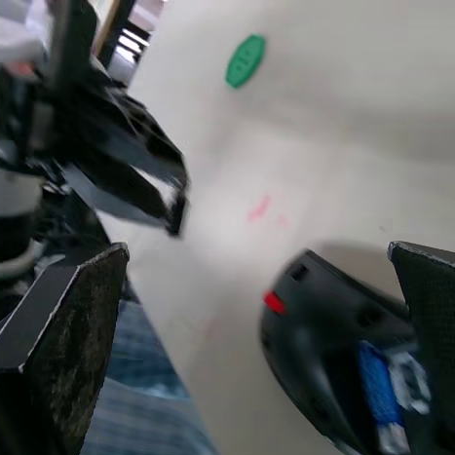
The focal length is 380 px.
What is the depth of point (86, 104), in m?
0.147
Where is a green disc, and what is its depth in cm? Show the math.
Position in the image: (246, 60)
Edge pixels: (231, 84), (260, 35)
Size in pixels = √((260 − 231)² + (84 − 35)²) = 57 px
Physical size ≈ 4.5 cm
Distance = focal length × physical size / size in pixels = 380 × 4.5 / 57 = 30.0 cm
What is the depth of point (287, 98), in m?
0.264
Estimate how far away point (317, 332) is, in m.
0.153
